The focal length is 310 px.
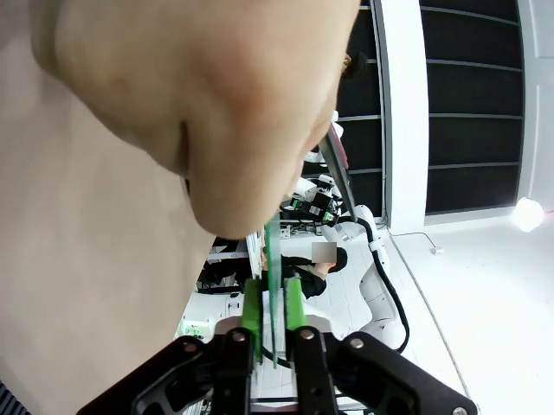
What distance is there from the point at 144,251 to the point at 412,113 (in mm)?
4538

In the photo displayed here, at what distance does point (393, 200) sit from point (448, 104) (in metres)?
1.79

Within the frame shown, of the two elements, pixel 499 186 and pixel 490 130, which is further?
pixel 499 186

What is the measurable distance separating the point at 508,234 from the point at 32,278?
18.670 feet

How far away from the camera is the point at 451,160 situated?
4.56m

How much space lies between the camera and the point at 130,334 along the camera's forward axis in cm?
40.6

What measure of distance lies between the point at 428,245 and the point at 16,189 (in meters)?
4.96

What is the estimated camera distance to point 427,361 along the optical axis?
257.6 cm

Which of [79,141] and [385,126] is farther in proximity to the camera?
[385,126]

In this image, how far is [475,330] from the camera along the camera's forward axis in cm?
274.8

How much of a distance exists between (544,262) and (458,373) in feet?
8.31

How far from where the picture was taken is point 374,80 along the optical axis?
4.21 meters

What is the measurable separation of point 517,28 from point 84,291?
6.01 meters

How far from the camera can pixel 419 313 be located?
3219 millimetres

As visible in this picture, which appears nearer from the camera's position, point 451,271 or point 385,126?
point 451,271

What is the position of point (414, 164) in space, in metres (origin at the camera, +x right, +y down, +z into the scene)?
(2.118, -0.733, 4.492)

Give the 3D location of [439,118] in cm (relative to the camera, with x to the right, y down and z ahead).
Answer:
(251.5, -144.5, 426.7)

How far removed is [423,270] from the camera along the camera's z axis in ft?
12.88

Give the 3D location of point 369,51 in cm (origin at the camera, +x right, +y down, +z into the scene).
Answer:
(133.6, -232.6, 399.7)

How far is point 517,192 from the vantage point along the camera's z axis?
15.424 ft

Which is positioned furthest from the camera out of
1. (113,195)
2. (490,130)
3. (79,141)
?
(490,130)

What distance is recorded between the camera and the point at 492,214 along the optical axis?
4.80 m

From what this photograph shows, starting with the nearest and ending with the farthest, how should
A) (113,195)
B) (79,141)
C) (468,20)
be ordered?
(79,141) < (113,195) < (468,20)
